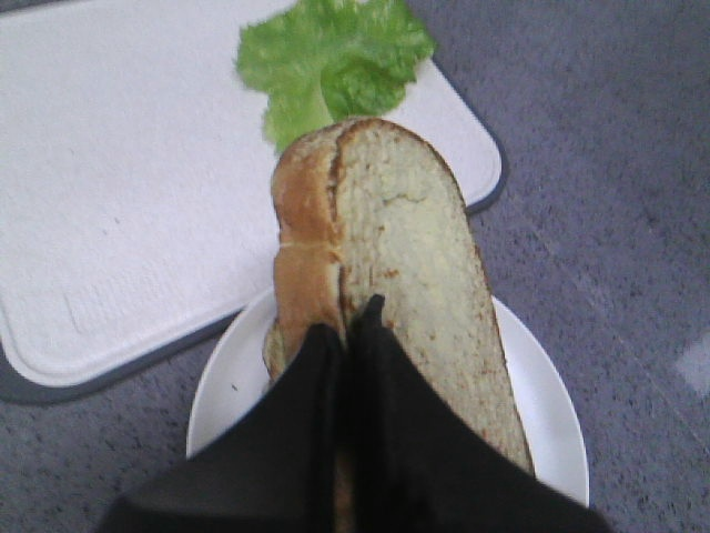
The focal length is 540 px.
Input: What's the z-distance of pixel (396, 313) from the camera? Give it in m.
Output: 0.146 m
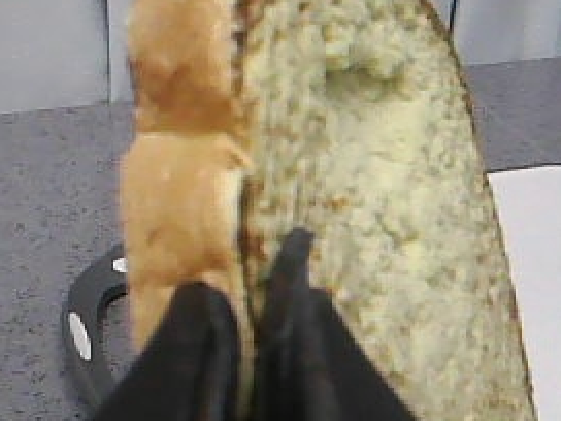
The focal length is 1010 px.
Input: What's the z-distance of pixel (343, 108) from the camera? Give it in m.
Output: 0.160 m
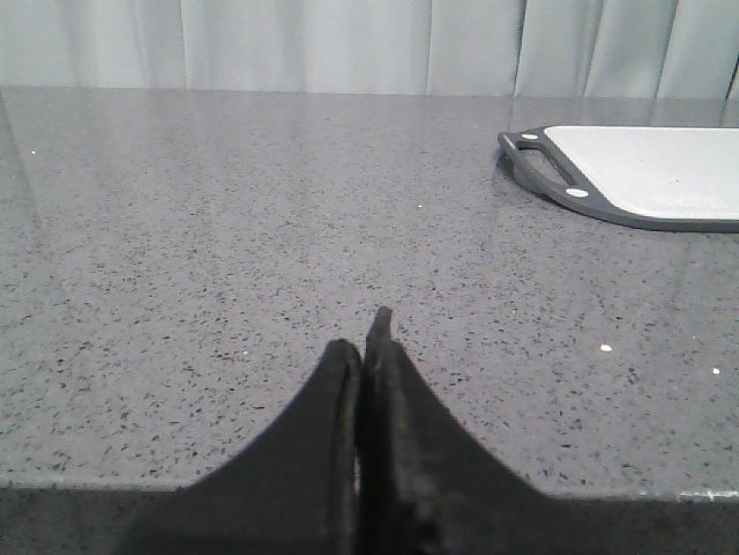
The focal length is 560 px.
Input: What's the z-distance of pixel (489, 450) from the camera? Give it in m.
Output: 0.198 m
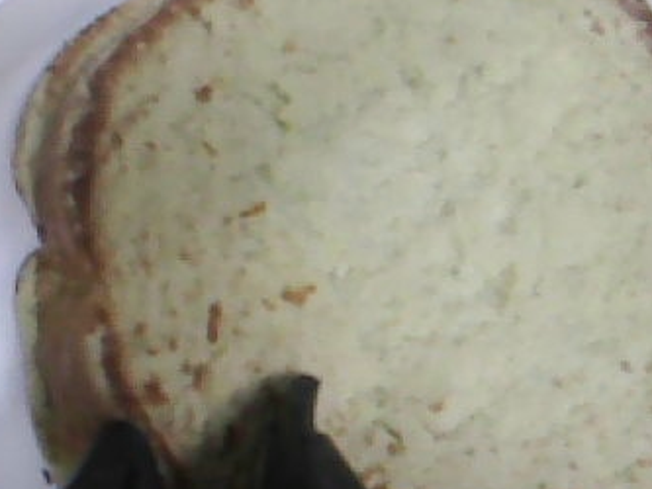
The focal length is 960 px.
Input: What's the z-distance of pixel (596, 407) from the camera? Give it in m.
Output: 0.132 m
